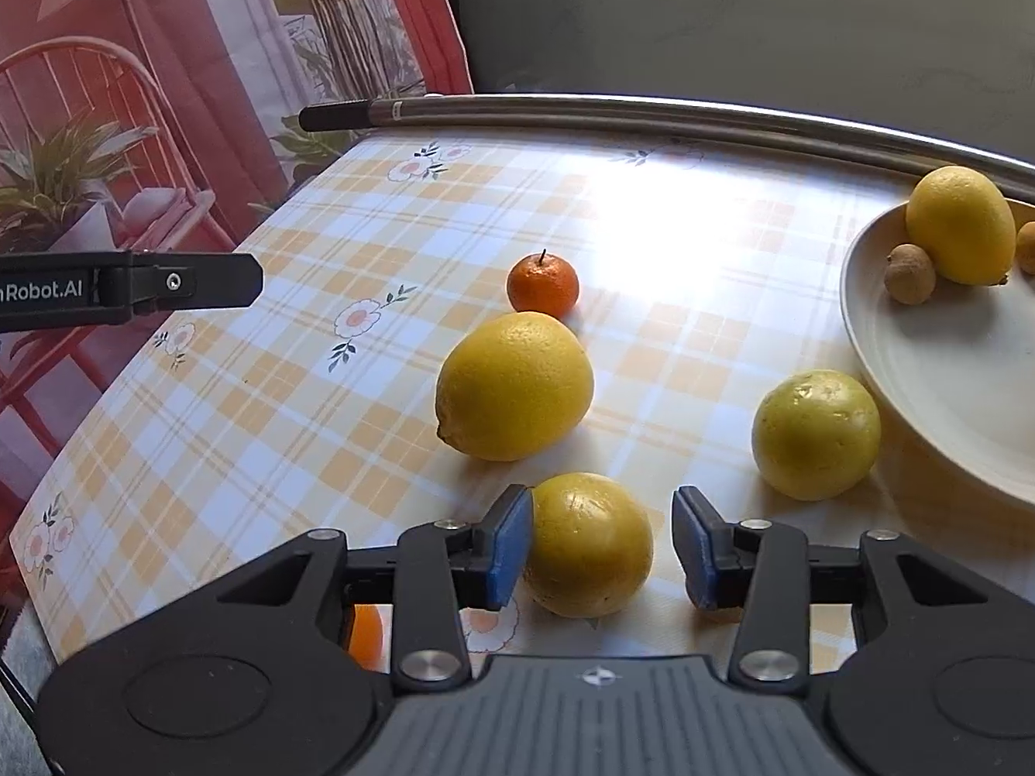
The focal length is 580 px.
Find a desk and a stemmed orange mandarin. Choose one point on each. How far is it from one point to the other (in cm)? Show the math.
Desk: at (239, 389), depth ≈ 29.4 cm
Stemmed orange mandarin: at (541, 286), depth ≈ 27.0 cm
Difference in the image plane ≈ 19.2 cm
Depth difference = 29.4 − 27.0 = 2.4 cm
Straight-line distance = √(difference in the image plane² + depth difference²) = √(19.2² + 2.4²) = 19.3 cm
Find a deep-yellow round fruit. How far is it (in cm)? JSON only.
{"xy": [588, 545], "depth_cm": 13.5}
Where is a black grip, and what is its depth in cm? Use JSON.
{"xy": [335, 116], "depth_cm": 53.1}
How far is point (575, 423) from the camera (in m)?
0.223
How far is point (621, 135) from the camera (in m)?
0.409
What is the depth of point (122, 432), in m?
0.287
